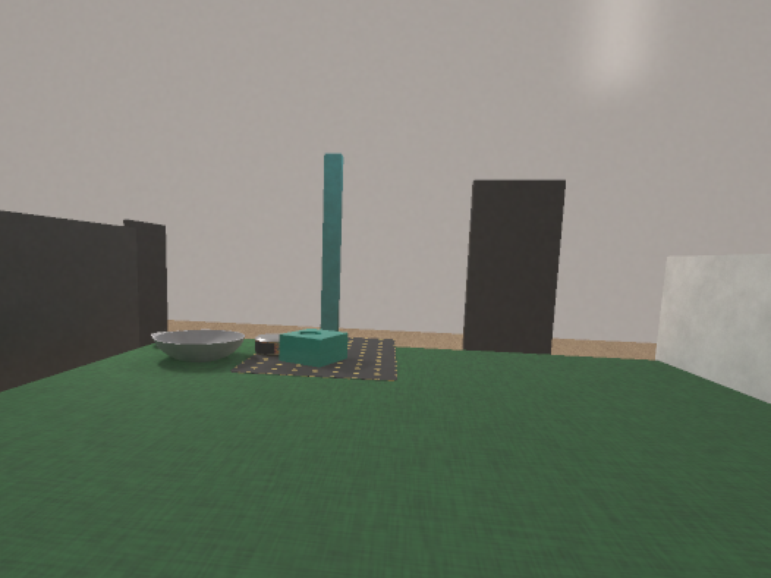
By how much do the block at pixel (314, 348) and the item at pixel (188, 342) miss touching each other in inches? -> 2.9 in
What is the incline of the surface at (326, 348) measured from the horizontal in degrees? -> 90°
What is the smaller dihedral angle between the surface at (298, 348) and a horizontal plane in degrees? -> 90°
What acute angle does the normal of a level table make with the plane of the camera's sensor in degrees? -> 3°
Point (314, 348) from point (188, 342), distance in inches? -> 11.6 in
